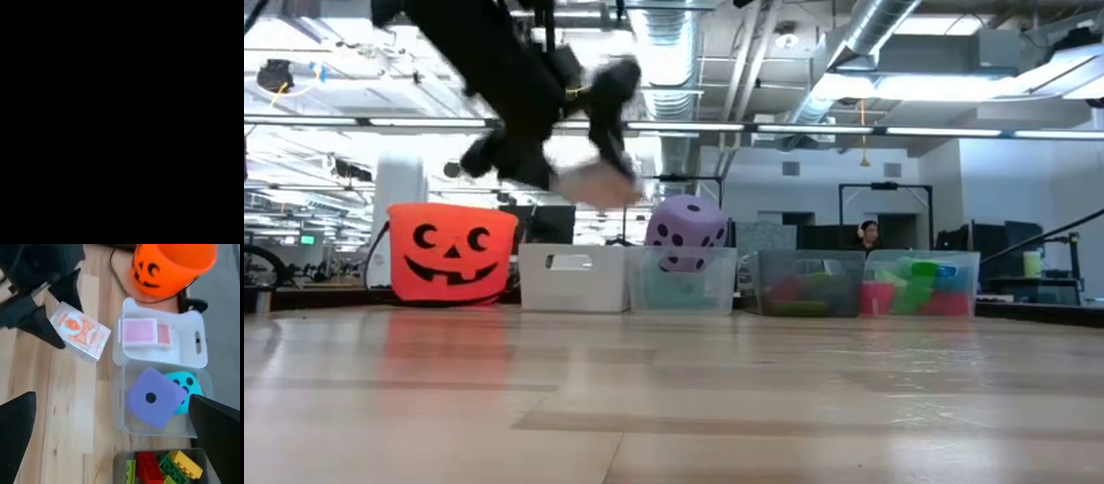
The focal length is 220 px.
**Estimate depth: the purple die located at column 152, row 398.
[1] 19.6 cm
[2] 35.1 cm**
[2]

**Tell me the sideways distance I'd have to cover to line up with the purple die located at column 152, row 398.
[1] left by 8.6 cm
[2] right by 8.6 cm**
[2]

